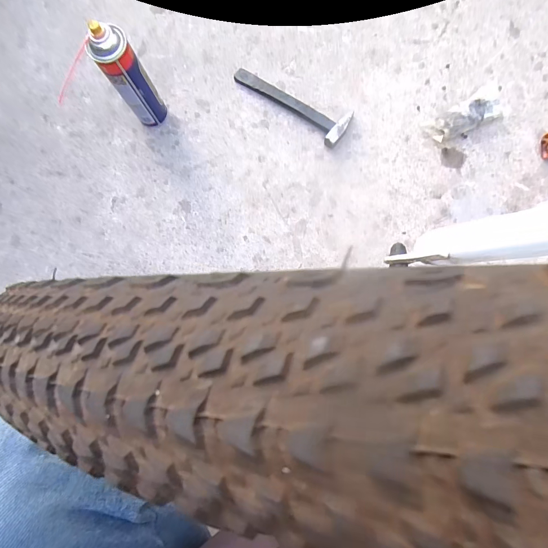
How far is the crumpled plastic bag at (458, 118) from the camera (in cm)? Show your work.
Edge pixels: (424, 133), (500, 94)
Actual span across the view ≈ 17.3 cm
Span in the image = sqrt((500 - 424)^2 + (133 - 94)^2) = 85 px
Focal length ≈ 340 px
Distance = focal length * actual span / span in the image = 340 * 17.3 / 85 = 69.2 cm
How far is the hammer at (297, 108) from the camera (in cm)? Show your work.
Edge pixels: (233, 77), (349, 124)
Actual span across the view ≈ 26.2 cm
Span in the image = sqrt((349 - 233)^2 + (124 - 77)^2) = 125 px
Distance = focal length * actual span / span in the image = 340 * 26.2 / 125 = 71.3 cm
